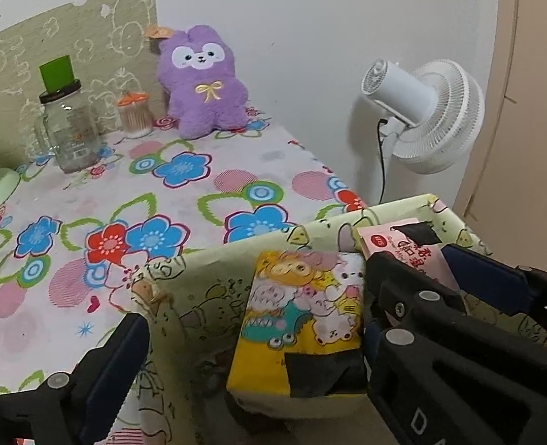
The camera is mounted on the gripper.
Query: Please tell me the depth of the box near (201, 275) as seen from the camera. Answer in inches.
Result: About 6.1in.
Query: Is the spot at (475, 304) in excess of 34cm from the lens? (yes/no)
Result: No.
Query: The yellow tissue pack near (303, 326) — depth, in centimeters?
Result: Its depth is about 11.9cm.
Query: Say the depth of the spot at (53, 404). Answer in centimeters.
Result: The spot at (53, 404) sits about 5.2cm away.
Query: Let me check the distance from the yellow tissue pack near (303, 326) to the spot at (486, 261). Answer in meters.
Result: Somewhere around 0.086m.
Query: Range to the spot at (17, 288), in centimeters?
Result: Estimated at 25.0cm.
